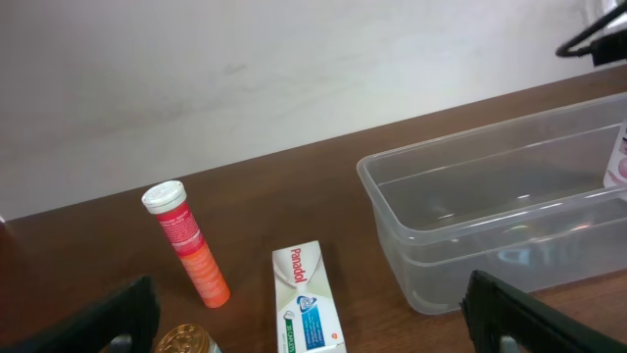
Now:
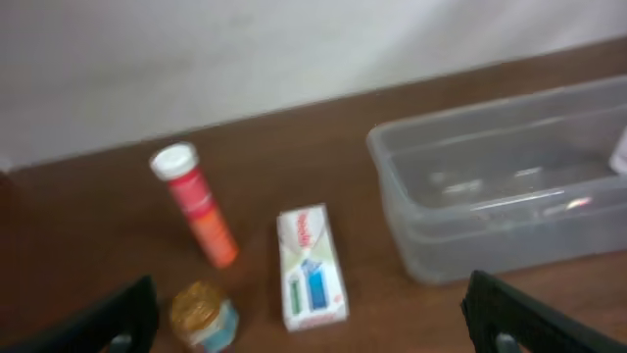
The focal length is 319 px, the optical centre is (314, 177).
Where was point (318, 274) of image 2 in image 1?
[315, 309]
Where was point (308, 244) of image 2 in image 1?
[303, 280]
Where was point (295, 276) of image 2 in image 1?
[290, 312]
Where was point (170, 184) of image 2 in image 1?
[161, 218]
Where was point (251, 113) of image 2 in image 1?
[246, 156]
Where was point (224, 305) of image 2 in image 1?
[215, 347]
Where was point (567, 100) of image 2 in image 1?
[549, 125]
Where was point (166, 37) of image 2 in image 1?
[164, 87]
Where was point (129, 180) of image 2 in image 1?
[123, 226]
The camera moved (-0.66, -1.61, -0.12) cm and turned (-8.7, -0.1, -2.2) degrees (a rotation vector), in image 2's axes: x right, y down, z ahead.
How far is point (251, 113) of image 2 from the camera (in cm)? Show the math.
Match in image 1: (246, 156)
Lens distortion: small
Corrected for the turn = (246, 156) rotated by (8.7, 0.1, 2.2) degrees = (247, 104)
Shift in y = 104 - 113 = -9 px, too small to triangulate
Estimated depth ≈ 61.8 cm
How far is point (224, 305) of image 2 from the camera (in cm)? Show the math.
Match in image 1: (215, 347)
Lens distortion: small
Corrected for the turn = (215, 347) rotated by (8.7, 0.1, 2.2) degrees = (217, 285)
Shift in y = 285 - 305 = -20 px
Pixels from centre = 285 - 177 = 108 px
Depth = (focal length · move down - pixels from centre · move ahead) / shift = (319 · (-1.61) - 108 · (-0.12)) / (-20) = (-513.59 - (-12.96)) / (-20) = -500.63 / (-20) = 25.0 cm
